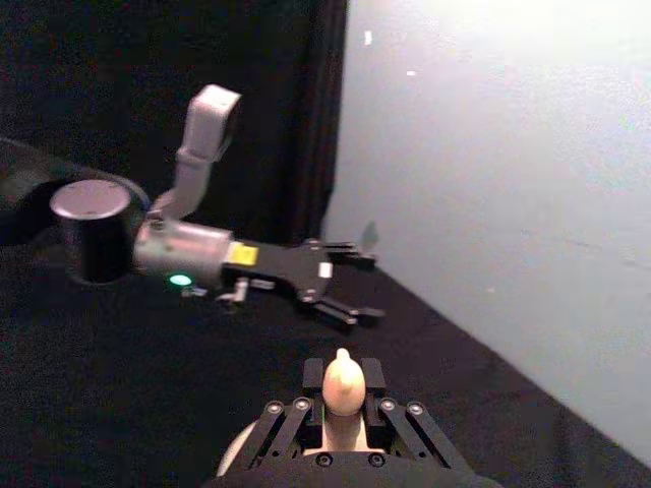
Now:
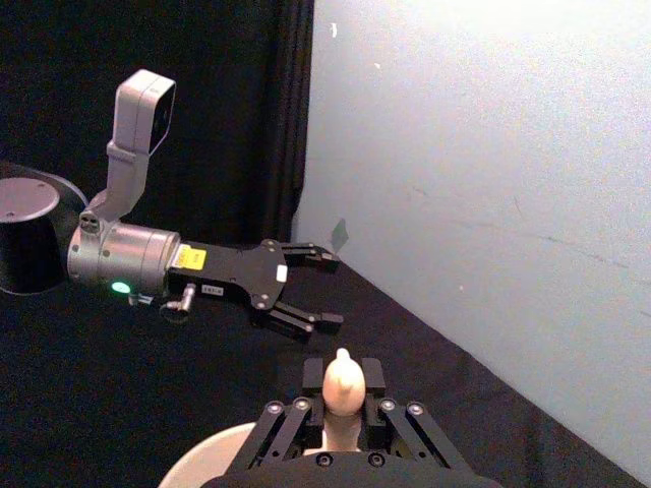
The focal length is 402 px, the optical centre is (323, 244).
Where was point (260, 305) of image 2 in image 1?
[306, 299]
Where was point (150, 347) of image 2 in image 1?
[196, 336]
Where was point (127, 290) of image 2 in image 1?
[187, 282]
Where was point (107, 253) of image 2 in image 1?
[169, 248]
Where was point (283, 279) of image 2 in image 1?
[326, 275]
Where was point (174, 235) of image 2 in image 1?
[229, 233]
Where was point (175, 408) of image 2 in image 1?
[223, 390]
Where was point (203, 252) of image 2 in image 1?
[254, 249]
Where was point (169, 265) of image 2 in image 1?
[224, 261]
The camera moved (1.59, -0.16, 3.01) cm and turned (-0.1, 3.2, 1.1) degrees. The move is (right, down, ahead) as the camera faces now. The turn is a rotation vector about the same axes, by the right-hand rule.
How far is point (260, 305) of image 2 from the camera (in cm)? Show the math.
Same point in image 1: (306, 299)
Lens distortion: small
With the camera's turn undone = (306, 299) rotated by (0.1, -3.2, -1.1) degrees = (284, 299)
Parallax in x = 284 - 260 = 24 px
Pixels from centre = 284 - 323 = -39 px
Depth = (focal length × move right - pixels from centre × move ahead) / parallax = (402 × 1.59 - (-39) × 3.01) / 24 = (639.18 - (-117.39)) / 24 = 756.57 / 24 = 31.5 cm
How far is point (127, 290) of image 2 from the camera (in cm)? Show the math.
Same point in image 1: (187, 282)
Lens distortion: small
With the camera's turn undone = (187, 282) rotated by (0.1, -3.2, -1.1) degrees = (162, 285)
Parallax in x = 162 - 127 = 35 px
Pixels from centre = 162 - 323 = -161 px
Depth = (focal length × move right - pixels from centre × move ahead) / parallax = (402 × 1.59 - (-161) × 3.01) / 35 = (639.18 - (-484.61)) / 35 = 1123.79 / 35 = 32.1 cm
